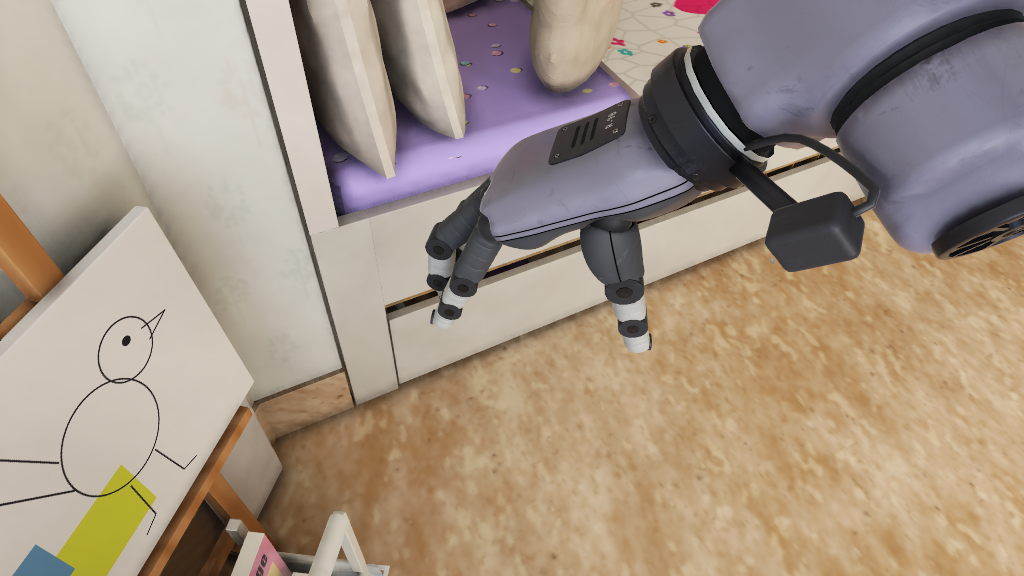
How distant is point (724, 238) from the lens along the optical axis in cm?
157.4

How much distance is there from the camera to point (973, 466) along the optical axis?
4.098 feet

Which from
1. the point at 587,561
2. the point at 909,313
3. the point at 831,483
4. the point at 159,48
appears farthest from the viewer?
the point at 909,313

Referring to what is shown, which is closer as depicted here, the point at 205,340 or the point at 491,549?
the point at 205,340

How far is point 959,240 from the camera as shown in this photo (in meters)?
0.186

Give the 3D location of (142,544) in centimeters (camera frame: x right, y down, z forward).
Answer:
(-42.1, 29.2, 68.7)

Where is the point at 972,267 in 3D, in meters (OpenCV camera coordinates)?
(1.264, -0.056, 1.656)

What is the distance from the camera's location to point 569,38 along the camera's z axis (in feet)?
3.260

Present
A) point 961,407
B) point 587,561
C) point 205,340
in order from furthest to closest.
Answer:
point 961,407
point 587,561
point 205,340

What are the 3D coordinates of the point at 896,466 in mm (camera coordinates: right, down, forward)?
(791, 367, 1241)

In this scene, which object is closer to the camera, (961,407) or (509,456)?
(509,456)

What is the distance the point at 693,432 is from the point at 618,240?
109.5 centimetres

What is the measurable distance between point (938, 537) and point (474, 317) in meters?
0.988

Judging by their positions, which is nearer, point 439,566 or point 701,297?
point 439,566

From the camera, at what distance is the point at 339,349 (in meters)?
1.175

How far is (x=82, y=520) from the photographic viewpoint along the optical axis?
602 mm

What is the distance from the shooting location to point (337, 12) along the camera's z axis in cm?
74.0

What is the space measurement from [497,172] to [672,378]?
1.143 m

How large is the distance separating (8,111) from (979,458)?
5.550 feet

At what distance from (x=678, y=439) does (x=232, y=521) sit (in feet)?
2.797

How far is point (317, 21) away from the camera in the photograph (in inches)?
29.57

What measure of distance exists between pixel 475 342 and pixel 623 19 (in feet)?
2.565

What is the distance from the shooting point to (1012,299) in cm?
158.0
